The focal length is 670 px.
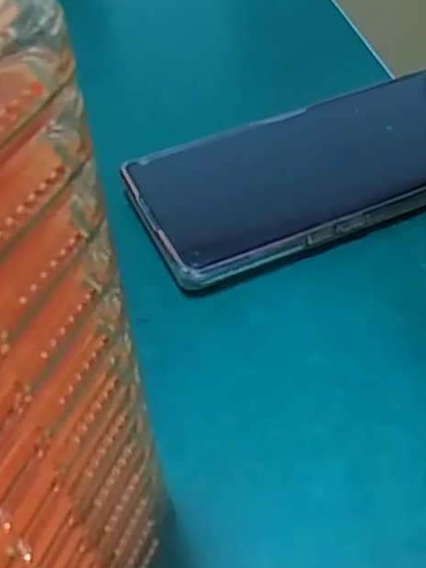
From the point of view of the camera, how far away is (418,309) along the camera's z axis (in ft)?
0.719

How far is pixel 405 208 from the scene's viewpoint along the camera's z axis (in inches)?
9.78

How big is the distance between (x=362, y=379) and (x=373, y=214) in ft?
0.225

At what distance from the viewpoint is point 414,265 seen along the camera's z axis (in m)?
0.232

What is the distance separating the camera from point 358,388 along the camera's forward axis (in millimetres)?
203

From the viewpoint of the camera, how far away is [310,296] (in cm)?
23.0

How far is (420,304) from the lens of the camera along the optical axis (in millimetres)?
221

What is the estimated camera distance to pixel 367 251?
9.45 inches

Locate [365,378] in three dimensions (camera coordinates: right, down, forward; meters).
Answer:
(0.047, 0.029, 0.205)

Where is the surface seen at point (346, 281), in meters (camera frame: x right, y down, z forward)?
(0.047, -0.001, 0.233)

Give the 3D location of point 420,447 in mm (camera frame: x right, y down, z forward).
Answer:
(58, 46, 185)

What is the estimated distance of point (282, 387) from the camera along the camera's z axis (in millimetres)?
207

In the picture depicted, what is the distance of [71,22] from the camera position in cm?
56.9
